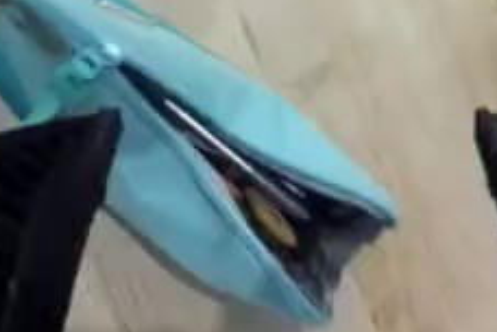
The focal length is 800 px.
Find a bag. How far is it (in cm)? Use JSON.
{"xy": [155, 116], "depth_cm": 36.4}
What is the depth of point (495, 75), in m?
0.553
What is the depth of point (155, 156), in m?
0.372
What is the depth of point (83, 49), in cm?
35.6
